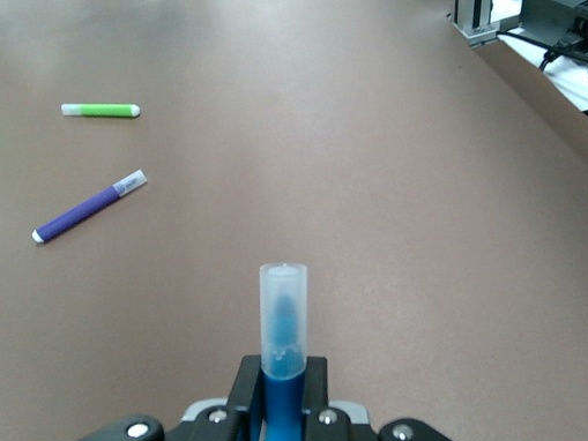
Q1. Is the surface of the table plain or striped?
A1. Plain brown

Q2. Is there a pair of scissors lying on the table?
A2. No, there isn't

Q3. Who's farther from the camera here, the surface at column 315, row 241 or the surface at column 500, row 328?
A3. I think the surface at column 315, row 241.

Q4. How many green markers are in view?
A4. There is one green marker.

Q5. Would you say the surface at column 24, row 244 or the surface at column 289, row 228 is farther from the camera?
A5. The surface at column 24, row 244 is further away.

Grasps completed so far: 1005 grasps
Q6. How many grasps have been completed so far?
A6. So far, 1005 grasps have been completed.

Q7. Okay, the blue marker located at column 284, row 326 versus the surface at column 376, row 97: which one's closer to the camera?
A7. Pretty sure it's the blue marker located at column 284, row 326.

